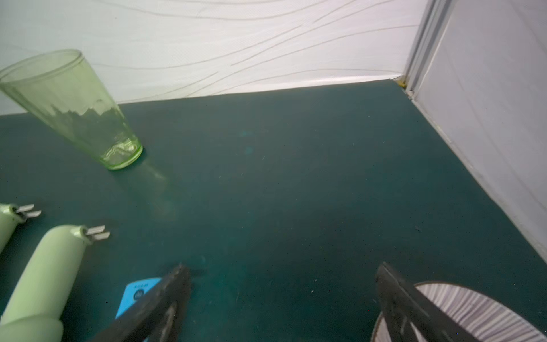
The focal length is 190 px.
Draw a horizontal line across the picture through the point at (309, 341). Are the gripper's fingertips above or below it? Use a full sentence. In the picture, the gripper's fingertips are above the point at (309, 341).
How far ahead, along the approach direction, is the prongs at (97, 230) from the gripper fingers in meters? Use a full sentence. The approach-axis offset between the TCP and the prongs at (97, 230) is 0.119m.
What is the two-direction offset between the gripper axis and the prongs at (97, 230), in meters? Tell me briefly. Shift 0.230m to the left and 0.087m down.
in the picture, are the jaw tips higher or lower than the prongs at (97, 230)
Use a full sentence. The jaw tips are lower in the picture.
